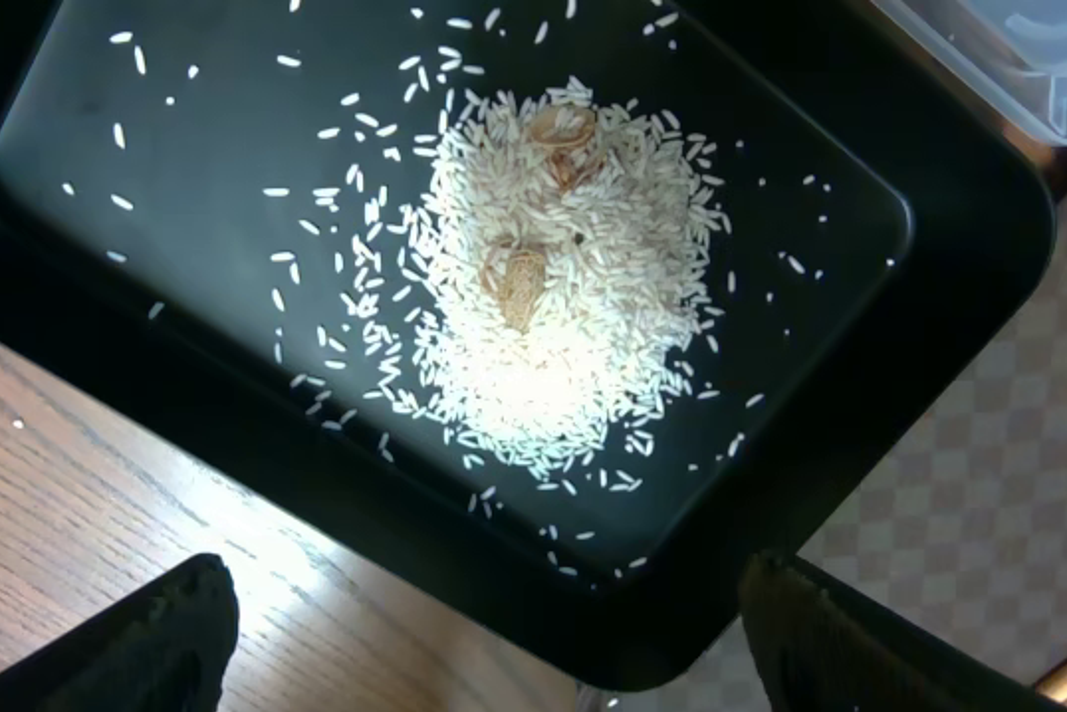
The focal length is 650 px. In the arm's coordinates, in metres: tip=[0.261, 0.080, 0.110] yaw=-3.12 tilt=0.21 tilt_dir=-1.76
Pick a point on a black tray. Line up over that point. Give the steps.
Black tray: pixel (931, 244)
Going straight down, the gripper lands at: (466, 374)
Gap right in the picture ≈ 0.144 m
Gap up in the picture ≈ 0.042 m
Picture right, in the arm's axes = (cos(yaw), sin(yaw)) = (cos(-3.12), sin(-3.12)) = (-1.000, -0.022)
Picture up, in the arm's axes = (-sin(yaw), cos(yaw)) = (0.022, -1.000)
Move = gap right × picture right + gap up × picture up = 0.144 × (-1.000, -0.022) + 0.042 × (0.022, -1.000) = (-0.143, -0.045) m
Target = tip + move = (0.261, 0.080) + (-0.143, -0.045) = (0.118, 0.035) m
Distance to move = √((-0.143)² + (-0.045)²) = 0.150 m
Lined up already (within 0.02 m)? 0.150 ≥ 0.02, so no
